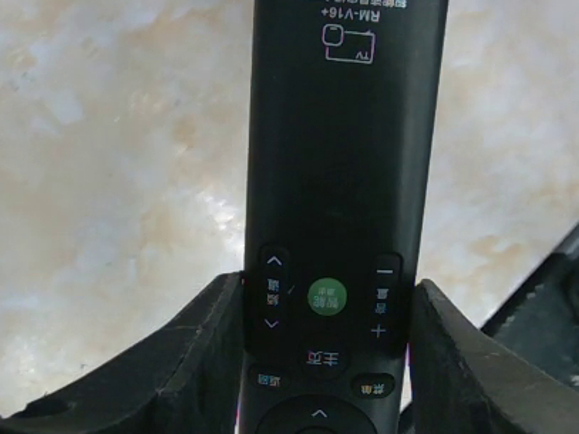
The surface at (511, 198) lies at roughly 41.6 cm from the camera.
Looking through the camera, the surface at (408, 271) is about 13.7 cm away.
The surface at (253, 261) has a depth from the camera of 13.8 cm.
